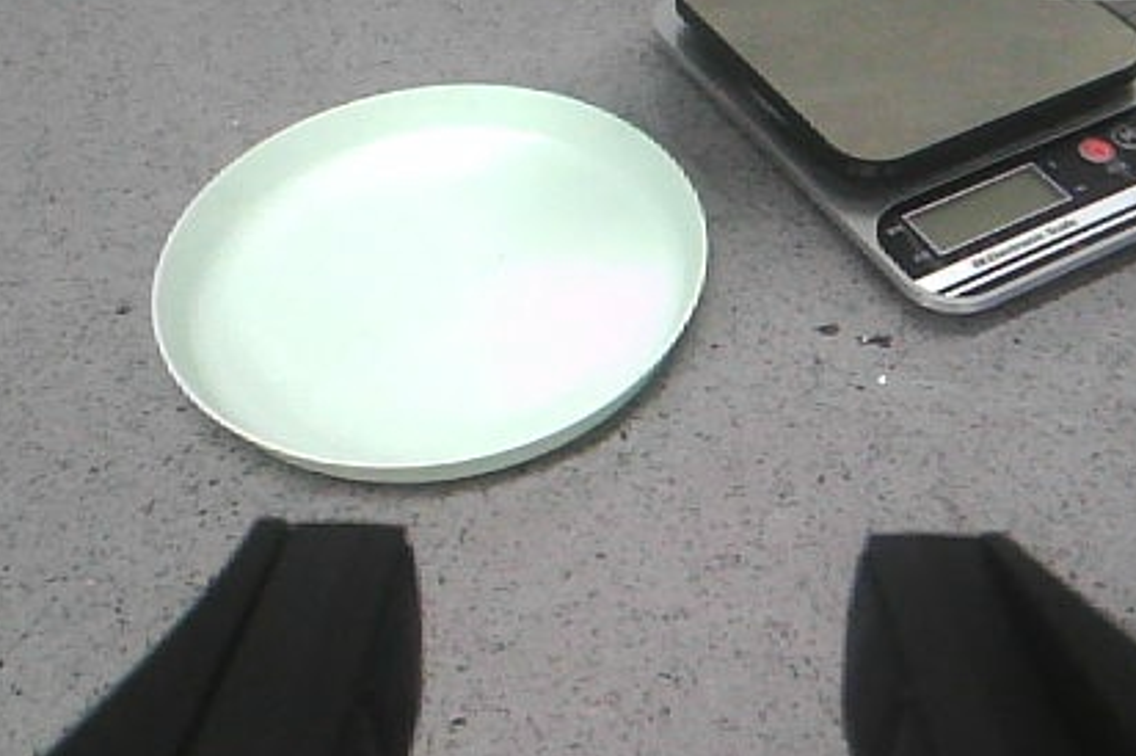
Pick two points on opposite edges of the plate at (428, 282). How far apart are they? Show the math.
Real size ≈ 17.8 cm
Opposite edges: (155, 284), (701, 284)
Apparent size = 701 - 155 = 546 px
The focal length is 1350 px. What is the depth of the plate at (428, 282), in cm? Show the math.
Depth = focal length × real size / apparent size = 1350 × 17.8 / 546 = 44.0 cm
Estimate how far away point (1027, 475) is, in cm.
40.0
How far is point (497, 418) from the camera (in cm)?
41.1
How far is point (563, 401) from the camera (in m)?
0.412
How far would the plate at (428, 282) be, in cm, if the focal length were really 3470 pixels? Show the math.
Depth = focal length × real size / apparent size = 3470 × 17.8 / 546 = 113.1 cm
